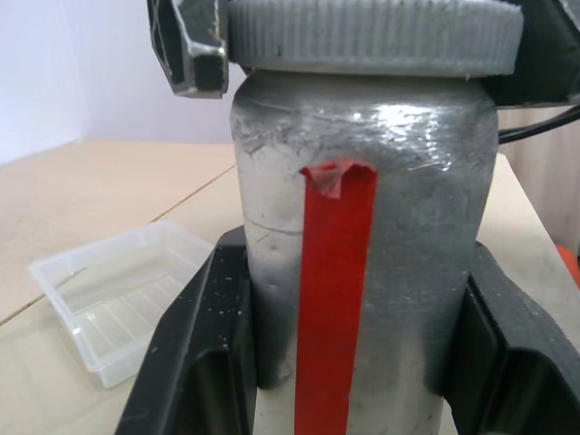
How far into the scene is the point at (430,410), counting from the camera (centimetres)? 7.6 cm, roughly.
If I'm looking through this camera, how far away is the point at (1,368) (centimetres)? Approximately 22.9 cm.
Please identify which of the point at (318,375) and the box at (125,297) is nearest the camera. Should be the point at (318,375).
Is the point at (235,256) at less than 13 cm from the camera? Yes
